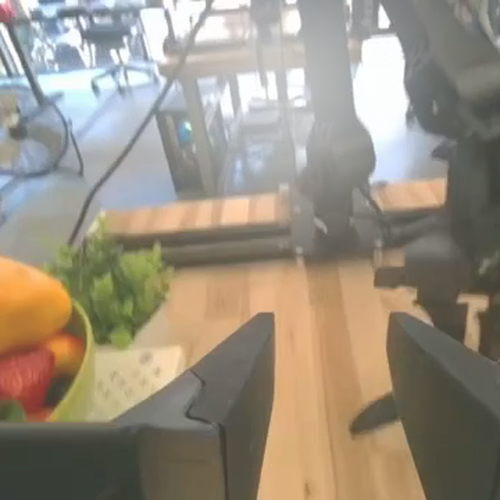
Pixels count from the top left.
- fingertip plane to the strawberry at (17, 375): 89 millimetres
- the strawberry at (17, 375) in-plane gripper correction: Left 148 millimetres, down 76 millimetres
